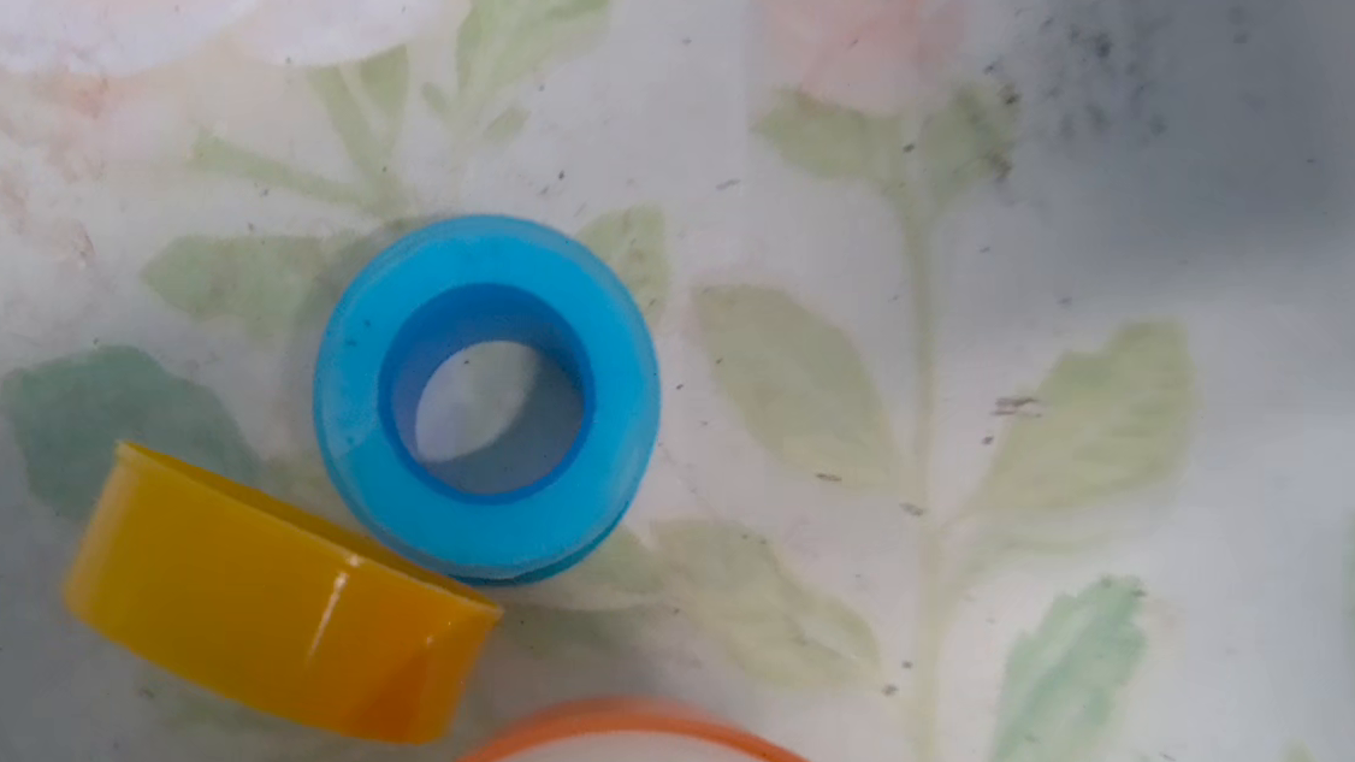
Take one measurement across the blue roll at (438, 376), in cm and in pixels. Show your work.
True span ~ 5.4 cm
Opposite edges: (326, 329), (648, 464)
Span in pixels = sqrt((648 - 326)**2 + (464 - 329)**2) = 349 px
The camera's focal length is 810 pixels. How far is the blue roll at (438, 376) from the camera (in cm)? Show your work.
Distance from the camera = focal length * true span / span in pixels = 810 * 5.4 / 349 = 12.5 cm
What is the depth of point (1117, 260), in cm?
15.8
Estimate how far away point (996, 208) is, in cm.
15.8
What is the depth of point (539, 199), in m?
0.153
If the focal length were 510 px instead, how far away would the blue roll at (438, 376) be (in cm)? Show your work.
Distance from the camera = focal length * true span / span in pixels = 510 * 5.4 / 349 = 7.9 cm
